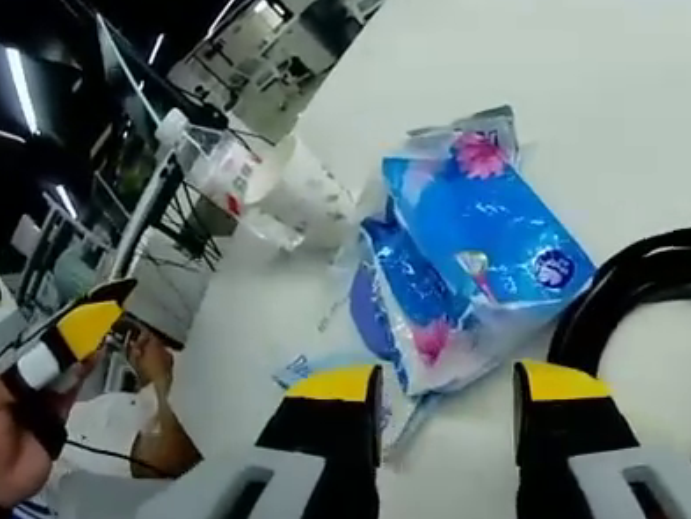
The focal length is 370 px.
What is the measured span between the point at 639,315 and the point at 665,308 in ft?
0.040

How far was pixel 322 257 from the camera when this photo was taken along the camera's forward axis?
1.069ft

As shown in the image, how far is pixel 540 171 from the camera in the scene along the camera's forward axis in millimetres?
193

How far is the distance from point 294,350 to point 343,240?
0.328 feet

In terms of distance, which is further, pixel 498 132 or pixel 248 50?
pixel 248 50

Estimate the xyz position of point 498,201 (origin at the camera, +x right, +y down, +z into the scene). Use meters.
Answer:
(0.080, -0.030, 0.182)

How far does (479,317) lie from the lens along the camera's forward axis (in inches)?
5.81

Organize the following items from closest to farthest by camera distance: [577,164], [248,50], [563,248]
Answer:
[563,248]
[577,164]
[248,50]

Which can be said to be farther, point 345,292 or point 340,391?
point 345,292

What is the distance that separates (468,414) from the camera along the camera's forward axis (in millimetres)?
160

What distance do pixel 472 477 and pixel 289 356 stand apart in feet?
0.591

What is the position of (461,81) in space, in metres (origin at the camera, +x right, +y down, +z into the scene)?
(0.105, -0.167, 0.309)

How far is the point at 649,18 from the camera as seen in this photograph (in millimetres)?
165

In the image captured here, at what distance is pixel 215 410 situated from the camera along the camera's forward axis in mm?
347

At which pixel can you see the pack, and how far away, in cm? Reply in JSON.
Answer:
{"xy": [465, 248], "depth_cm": 17.3}

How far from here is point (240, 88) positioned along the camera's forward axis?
4663 mm

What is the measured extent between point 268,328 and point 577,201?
0.904 ft

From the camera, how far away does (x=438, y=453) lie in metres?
0.161
